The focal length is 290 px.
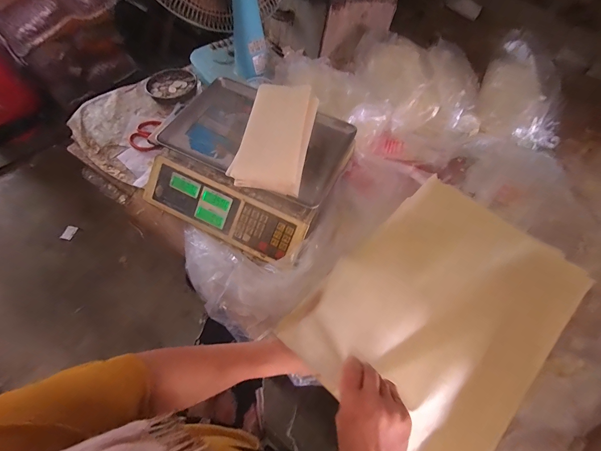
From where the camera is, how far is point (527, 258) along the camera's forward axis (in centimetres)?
53.0

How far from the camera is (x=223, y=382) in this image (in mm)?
377

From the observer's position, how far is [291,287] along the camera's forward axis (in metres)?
0.506

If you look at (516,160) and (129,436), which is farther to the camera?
(516,160)

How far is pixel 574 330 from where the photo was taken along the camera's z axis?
49.0cm

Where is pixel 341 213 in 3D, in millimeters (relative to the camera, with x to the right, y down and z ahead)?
(84, -25, 583)

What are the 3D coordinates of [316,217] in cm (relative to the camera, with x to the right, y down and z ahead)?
(3.0, -1.5, 54.1)

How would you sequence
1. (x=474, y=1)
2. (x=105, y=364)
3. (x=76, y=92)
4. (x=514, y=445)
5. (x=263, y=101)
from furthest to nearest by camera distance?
(x=76, y=92) → (x=474, y=1) → (x=263, y=101) → (x=514, y=445) → (x=105, y=364)

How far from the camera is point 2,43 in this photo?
108.2cm

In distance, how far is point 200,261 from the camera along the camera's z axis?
1.692 ft

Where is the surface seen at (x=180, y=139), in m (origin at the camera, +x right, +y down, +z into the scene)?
(-0.229, -0.163, 0.547)

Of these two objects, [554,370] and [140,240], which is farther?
[140,240]

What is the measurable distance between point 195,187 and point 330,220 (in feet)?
0.882

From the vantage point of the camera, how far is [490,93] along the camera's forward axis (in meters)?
0.710

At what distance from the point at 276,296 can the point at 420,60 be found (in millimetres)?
651

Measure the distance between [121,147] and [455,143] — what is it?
2.664 feet

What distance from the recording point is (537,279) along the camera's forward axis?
20.00 inches

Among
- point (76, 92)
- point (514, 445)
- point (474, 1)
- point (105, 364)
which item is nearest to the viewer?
point (105, 364)

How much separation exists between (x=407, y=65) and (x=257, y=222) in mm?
533

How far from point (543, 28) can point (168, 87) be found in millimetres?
1214

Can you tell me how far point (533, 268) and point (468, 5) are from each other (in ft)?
3.401

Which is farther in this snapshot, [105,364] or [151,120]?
[151,120]

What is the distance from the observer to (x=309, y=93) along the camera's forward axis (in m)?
0.573
